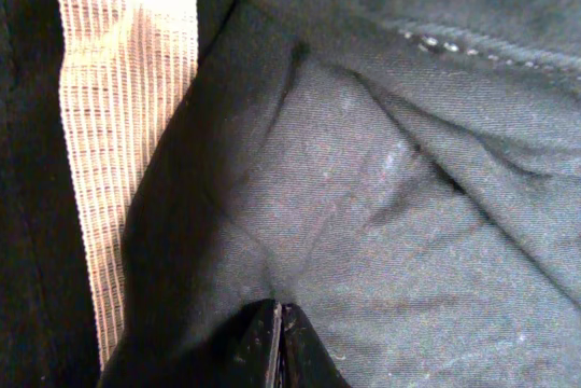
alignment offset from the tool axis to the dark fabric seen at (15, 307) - 62 millimetres to the left and 13 millimetres up
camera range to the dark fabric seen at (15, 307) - 81 millimetres
